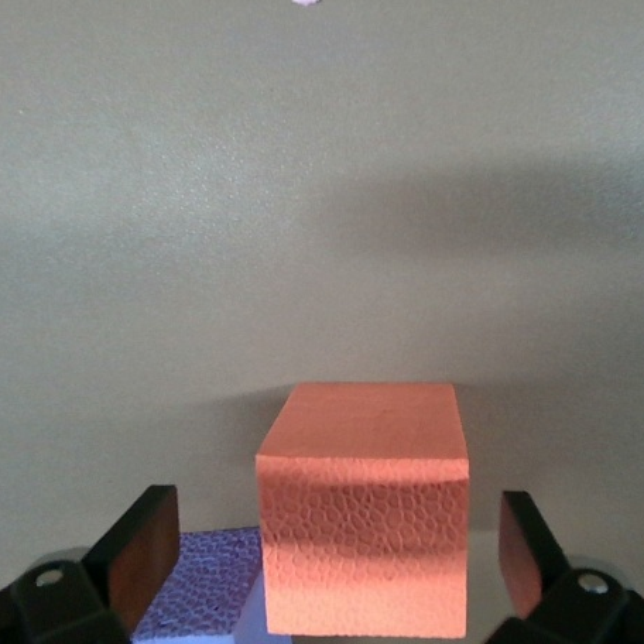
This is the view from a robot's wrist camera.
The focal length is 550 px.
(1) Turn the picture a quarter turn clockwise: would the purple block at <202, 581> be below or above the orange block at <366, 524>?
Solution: above
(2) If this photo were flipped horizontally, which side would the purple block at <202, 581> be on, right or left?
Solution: right
